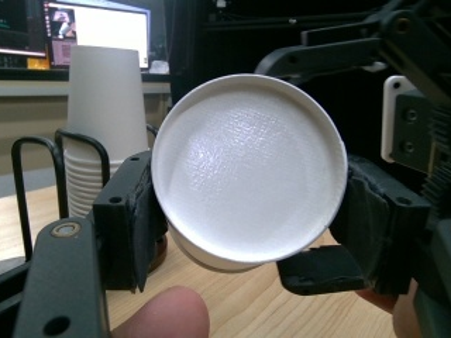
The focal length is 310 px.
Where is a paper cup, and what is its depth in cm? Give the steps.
Pixel: (251, 161)
Opposite edges: (159, 202), (338, 135)
Size in the image = sqrt((338 - 159)**2 + (202 - 135)**2) = 191 px
Real size ~ 5.6 cm
Distance from the camera = focal length * real size / size in the image = 310 * 5.6 / 191 = 9.1 cm
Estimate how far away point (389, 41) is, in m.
0.114
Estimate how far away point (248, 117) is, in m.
0.094
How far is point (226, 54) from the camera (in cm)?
135.9
